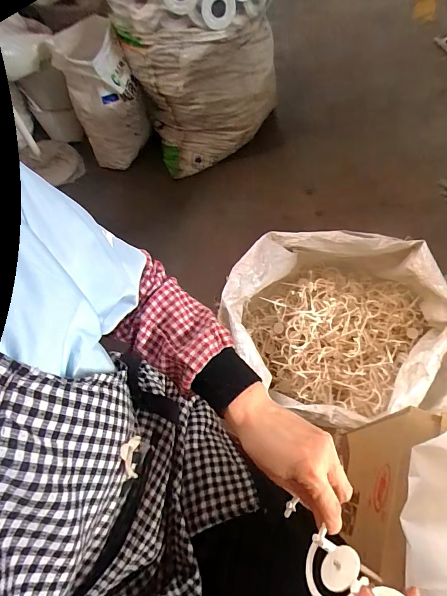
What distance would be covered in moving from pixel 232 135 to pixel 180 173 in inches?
10.97

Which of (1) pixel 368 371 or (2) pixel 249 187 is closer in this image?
(1) pixel 368 371

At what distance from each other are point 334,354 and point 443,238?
0.803m

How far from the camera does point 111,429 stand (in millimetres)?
311

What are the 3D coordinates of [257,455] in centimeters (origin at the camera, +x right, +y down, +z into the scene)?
(3.1, 14.3, 33.1)

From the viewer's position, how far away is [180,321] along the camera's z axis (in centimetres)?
39.0

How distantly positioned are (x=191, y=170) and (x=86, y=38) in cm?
58.8

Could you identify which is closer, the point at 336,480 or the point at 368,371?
the point at 336,480

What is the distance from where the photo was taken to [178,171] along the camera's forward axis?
150.8 centimetres

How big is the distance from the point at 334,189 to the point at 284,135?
0.300 meters

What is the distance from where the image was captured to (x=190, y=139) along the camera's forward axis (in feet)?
4.426

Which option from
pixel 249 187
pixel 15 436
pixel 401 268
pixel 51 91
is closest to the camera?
pixel 15 436

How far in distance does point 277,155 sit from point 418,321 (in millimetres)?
817

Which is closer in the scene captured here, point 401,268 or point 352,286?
point 401,268

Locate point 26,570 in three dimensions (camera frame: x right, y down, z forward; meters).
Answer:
(-0.135, 0.187, 0.250)

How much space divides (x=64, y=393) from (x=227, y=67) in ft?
3.486

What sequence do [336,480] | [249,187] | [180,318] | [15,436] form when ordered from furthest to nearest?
[249,187], [180,318], [336,480], [15,436]

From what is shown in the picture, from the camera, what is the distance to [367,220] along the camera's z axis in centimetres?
154.7

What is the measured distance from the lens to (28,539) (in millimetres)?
248

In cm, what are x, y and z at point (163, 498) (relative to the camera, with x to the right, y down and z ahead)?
(-7.1, 23.6, 43.0)

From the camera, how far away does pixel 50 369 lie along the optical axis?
0.817ft

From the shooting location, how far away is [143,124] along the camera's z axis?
1247 millimetres

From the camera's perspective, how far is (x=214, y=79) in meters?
1.072
